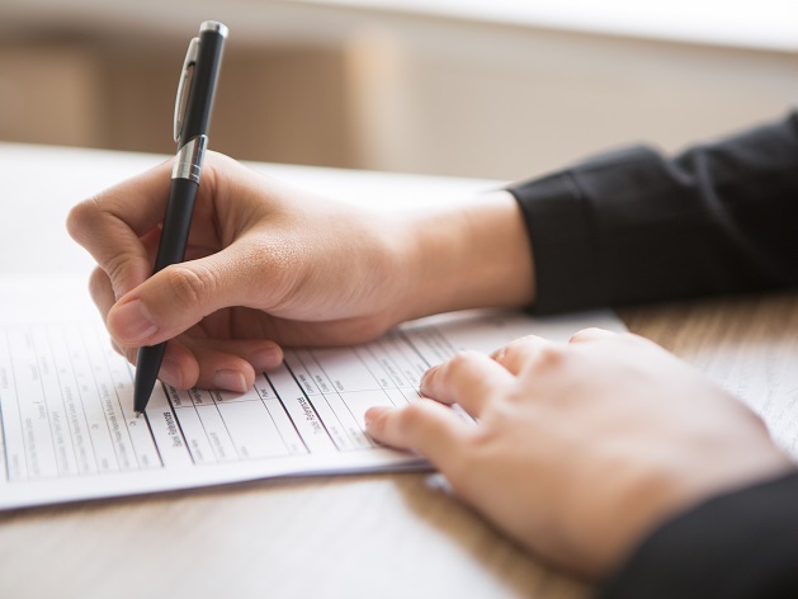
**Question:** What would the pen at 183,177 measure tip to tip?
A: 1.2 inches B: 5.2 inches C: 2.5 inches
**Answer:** B

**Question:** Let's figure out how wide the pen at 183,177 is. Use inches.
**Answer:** 0.4 inches.

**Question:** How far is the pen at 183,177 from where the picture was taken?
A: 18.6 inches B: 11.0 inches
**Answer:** A

